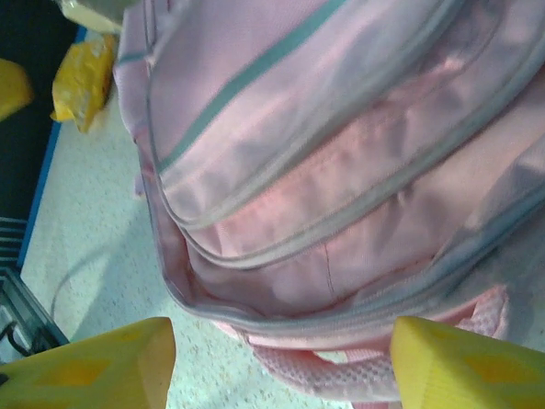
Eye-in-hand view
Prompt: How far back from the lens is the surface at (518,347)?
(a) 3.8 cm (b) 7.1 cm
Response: (b)

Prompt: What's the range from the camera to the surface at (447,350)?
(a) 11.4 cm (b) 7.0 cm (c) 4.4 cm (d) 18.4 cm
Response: (b)

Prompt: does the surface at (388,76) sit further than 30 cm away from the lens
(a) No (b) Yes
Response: (a)

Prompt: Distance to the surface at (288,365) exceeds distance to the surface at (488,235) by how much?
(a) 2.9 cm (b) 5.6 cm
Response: (b)

